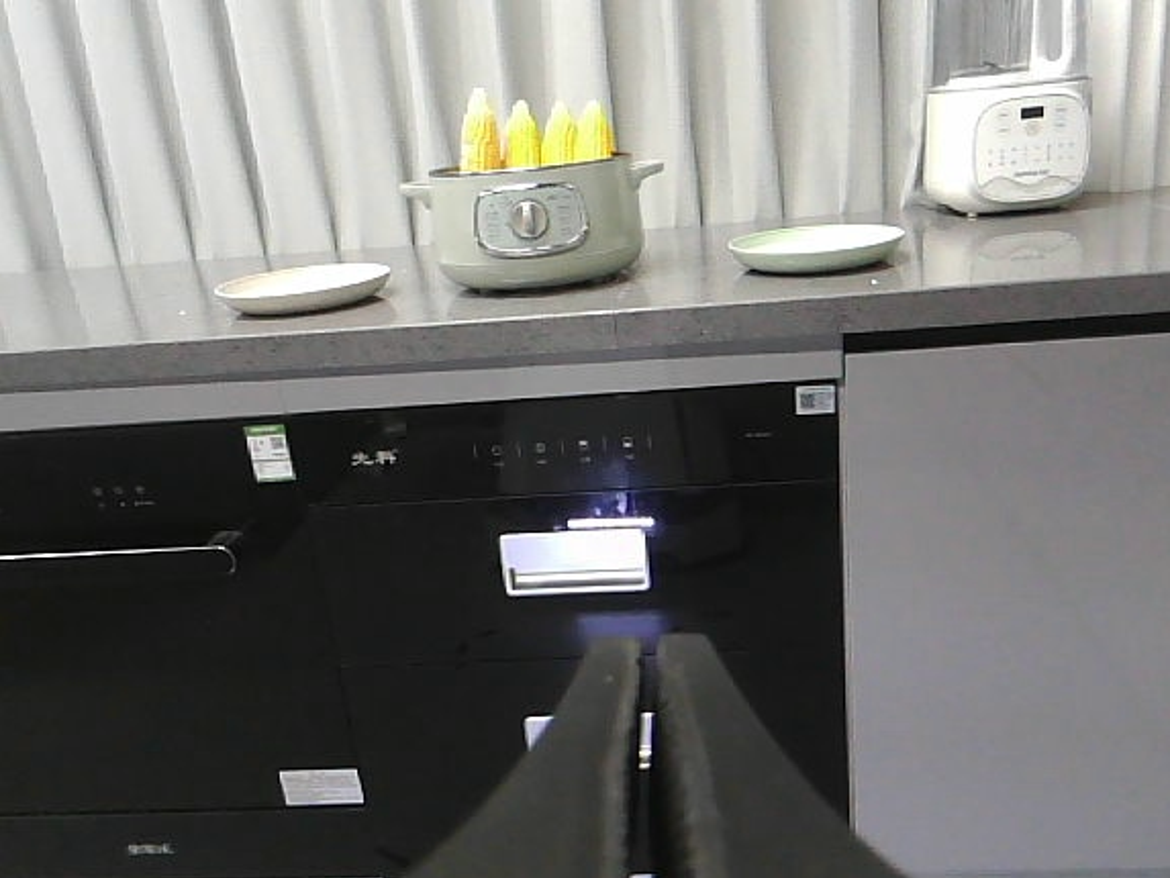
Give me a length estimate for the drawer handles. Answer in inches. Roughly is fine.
7 inches
